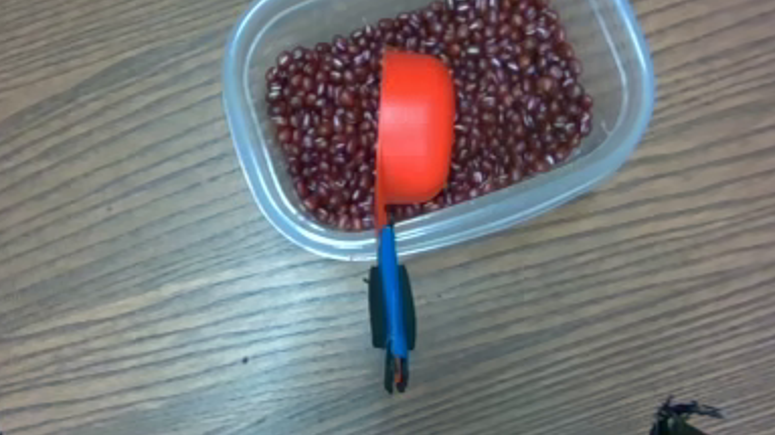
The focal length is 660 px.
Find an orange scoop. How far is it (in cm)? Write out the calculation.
Position in the image: (417, 94)
Opposite edges: (411, 203), (420, 55)
Apparent span = sqrt((420 - 411)^2 + (203 - 55)^2) = 148 px
Physical span: about 5.8 cm
Depth = focal length * physical span / apparent span = 660 * 5.8 / 148 = 25.9 cm
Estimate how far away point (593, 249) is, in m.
0.311
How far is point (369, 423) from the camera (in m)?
0.308
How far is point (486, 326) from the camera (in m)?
0.310
